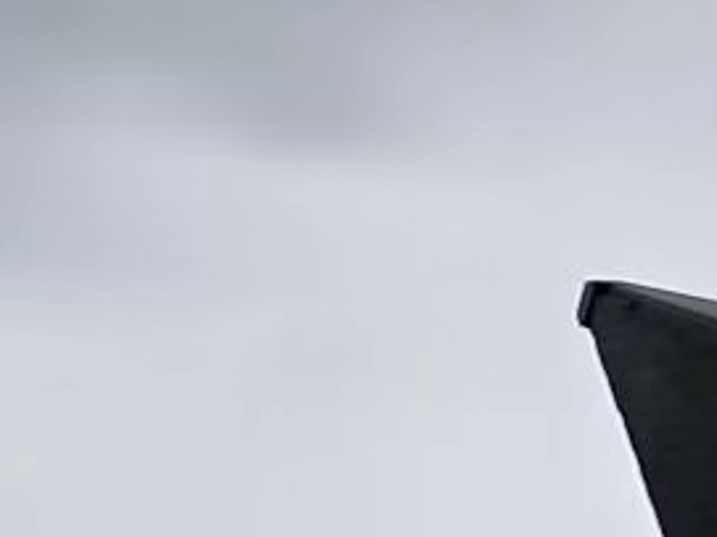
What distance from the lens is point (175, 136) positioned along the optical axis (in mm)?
111

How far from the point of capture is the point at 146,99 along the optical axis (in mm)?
107

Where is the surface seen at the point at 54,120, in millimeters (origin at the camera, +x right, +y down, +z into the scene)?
(-41, -20, 103)

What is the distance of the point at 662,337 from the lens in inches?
3.70

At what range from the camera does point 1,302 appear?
0.109m

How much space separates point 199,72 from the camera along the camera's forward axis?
4.29 inches

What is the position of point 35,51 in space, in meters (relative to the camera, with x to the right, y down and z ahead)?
(-0.042, -0.029, 0.099)

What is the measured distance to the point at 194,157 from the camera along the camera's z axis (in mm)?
113

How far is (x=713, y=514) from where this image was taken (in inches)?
3.30

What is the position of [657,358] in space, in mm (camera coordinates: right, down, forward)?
(31, 10, 95)

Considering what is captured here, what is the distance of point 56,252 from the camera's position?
111 mm

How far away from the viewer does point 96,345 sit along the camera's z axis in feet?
0.391
